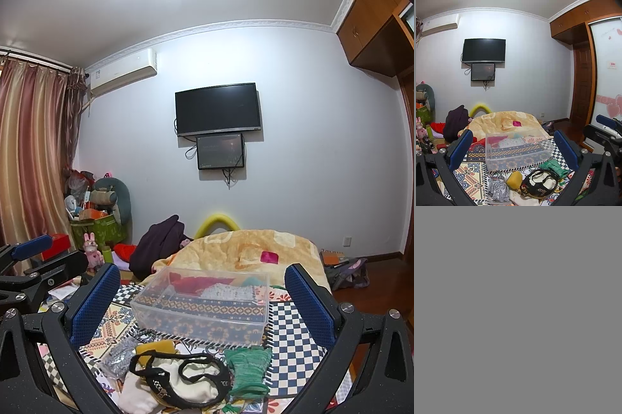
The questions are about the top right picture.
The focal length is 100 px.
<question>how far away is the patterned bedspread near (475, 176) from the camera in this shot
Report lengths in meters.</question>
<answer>~0.25 metres</answer>
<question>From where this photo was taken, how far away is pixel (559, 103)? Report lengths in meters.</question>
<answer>~2.23 metres</answer>
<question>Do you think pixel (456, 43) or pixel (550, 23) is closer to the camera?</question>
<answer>Pixel (456, 43)</answer>
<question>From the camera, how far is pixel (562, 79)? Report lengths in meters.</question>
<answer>~2.12 metres</answer>
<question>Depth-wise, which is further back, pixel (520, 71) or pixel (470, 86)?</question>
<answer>Pixel (520, 71)</answer>
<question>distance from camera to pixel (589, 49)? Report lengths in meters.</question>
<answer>~1.50 metres</answer>
